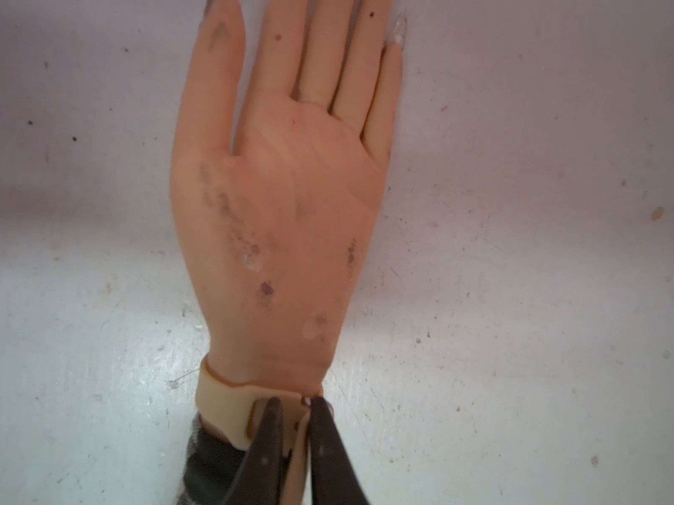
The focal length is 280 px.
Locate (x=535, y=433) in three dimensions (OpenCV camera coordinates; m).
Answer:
(0.111, 0.096, 0.175)

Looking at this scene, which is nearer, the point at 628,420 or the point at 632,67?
the point at 632,67

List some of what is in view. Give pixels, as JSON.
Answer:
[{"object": "watch", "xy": [222, 402]}]

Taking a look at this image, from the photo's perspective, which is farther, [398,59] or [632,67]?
[632,67]

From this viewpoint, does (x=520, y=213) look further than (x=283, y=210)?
Yes

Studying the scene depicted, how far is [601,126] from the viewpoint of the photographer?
0.532 ft

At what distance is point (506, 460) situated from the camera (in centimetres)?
17.4

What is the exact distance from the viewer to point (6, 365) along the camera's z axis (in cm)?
11.8

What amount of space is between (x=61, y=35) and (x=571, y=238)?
0.855 ft

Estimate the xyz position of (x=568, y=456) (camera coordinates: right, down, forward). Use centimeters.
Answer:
(13.3, 11.0, 18.1)

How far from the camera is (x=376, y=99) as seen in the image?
12.9 cm

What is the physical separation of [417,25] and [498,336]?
0.498 ft

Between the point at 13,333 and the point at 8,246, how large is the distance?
1.54 inches

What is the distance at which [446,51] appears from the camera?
142 mm

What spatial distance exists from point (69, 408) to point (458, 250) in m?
0.209

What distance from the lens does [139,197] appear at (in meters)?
0.121

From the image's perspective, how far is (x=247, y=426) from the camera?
0.316ft

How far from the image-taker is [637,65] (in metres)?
0.163
